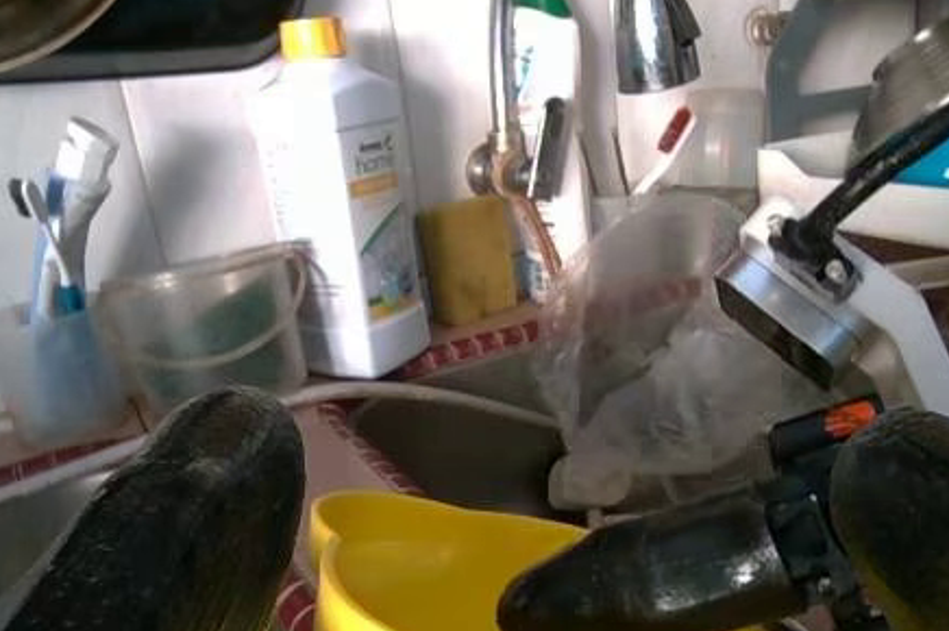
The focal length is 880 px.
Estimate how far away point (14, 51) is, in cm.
47.4
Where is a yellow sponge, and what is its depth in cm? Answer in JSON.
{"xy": [466, 236], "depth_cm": 65.3}
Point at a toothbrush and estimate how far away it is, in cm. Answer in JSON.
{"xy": [673, 138], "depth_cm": 70.3}
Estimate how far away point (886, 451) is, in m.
0.09
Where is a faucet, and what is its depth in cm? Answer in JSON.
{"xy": [656, 22], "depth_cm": 49.8}
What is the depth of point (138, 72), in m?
0.54
